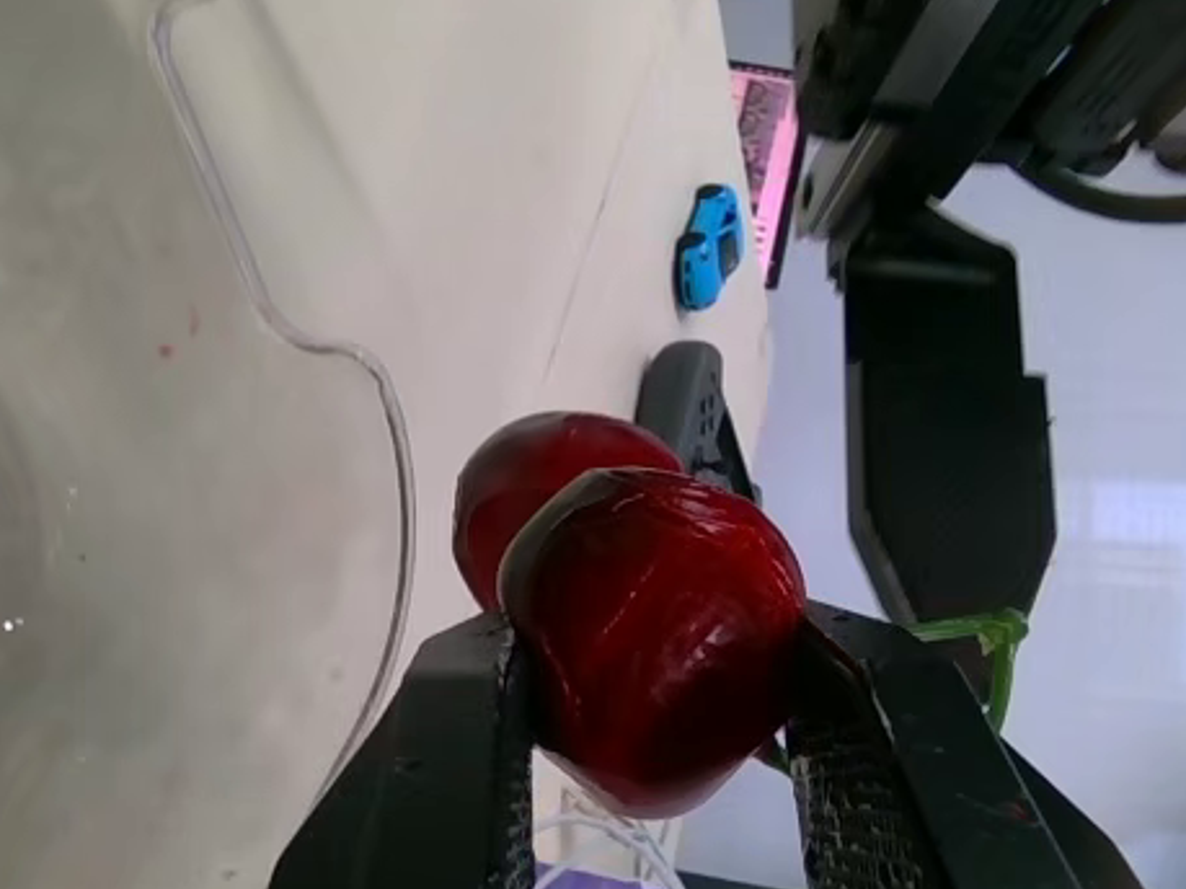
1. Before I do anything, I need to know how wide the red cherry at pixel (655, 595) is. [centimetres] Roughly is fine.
Roughly 3 cm.
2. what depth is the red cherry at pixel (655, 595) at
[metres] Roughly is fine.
It's roughly 0.08 m from the lens.
